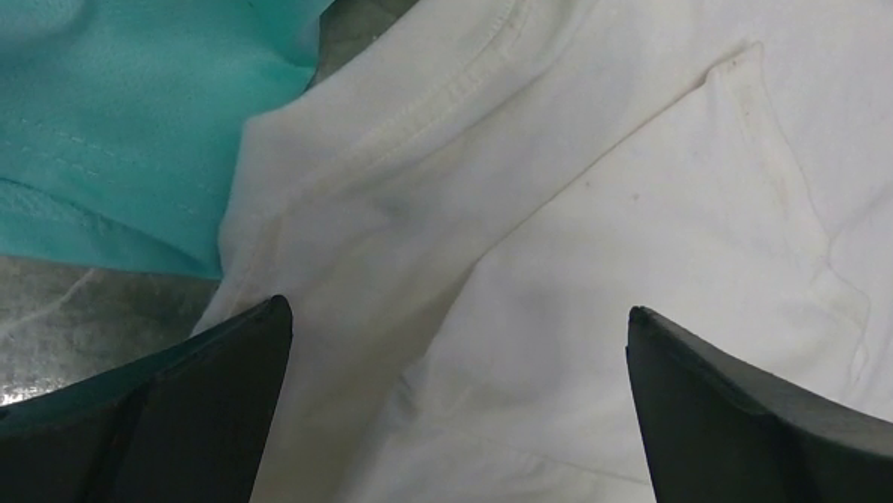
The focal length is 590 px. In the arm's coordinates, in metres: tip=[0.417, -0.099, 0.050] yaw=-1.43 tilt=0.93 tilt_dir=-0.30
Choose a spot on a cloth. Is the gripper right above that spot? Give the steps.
Cloth: at (161, 6)
Where the gripper would land: (400, 296)
Error right in the image ≈ -0.064 m
Error up in the image ≈ 0.073 m
Image right, in the arm's axes = (cos(yaw), sin(yaw)) = (cos(-1.43), sin(-1.43)) = (0.140, -0.990)
Image up, in the arm's axes = (-sin(yaw), cos(yaw)) = (0.990, 0.140)
Move = error right * image right + error up * image up = -0.064 * (0.140, -0.990) + 0.073 * (0.990, 0.140) = (0.063, 0.074) m
Target = tip + move = (0.417, -0.099) + (0.063, 0.074) = (0.480, -0.025) m
Length of the move = sqrt(0.063^2 + 0.074^2) = 0.097 m
Lined up (within 0.02 m)? 0.097 >= 0.02, so no
